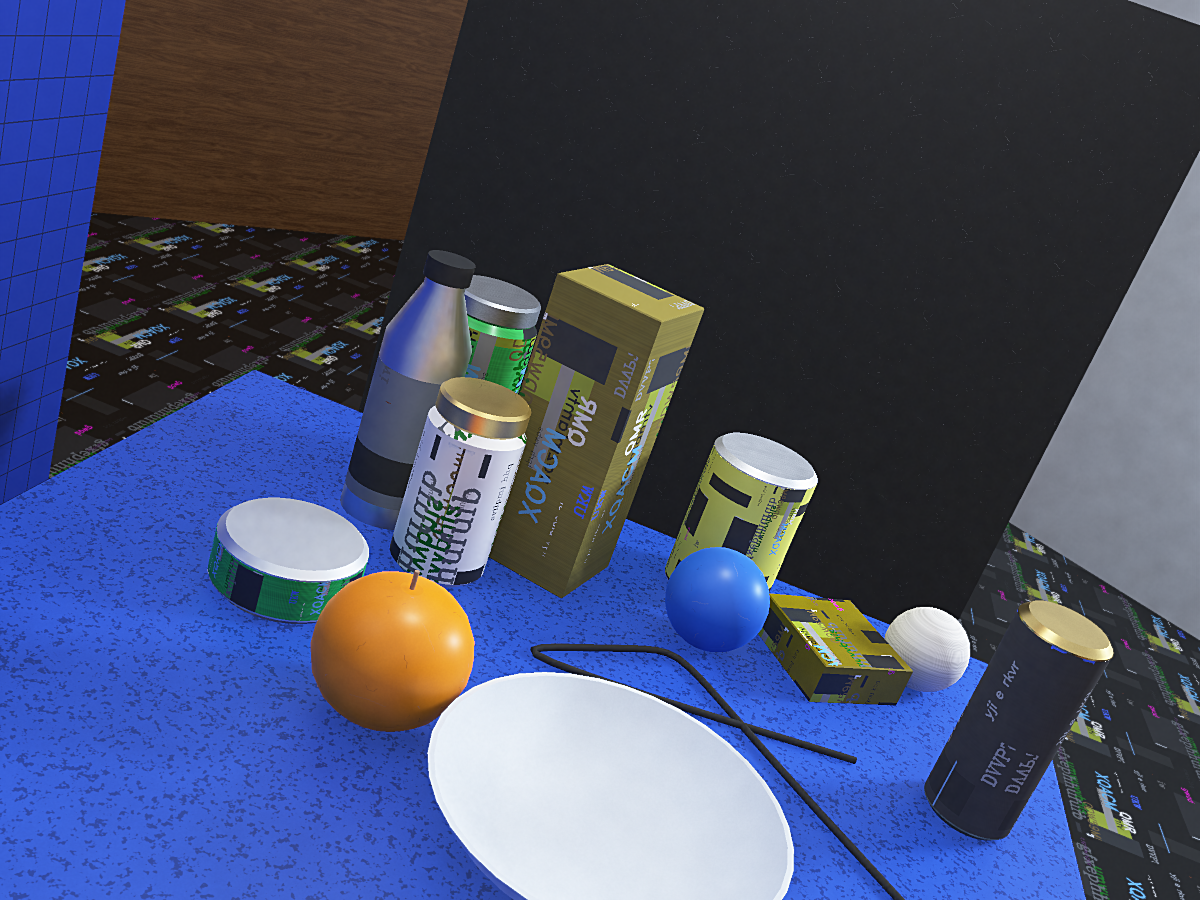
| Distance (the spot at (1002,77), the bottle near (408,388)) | 63 centimeters |
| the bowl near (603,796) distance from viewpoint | 60 centimeters |
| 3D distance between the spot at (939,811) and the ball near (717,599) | 17 centimeters |
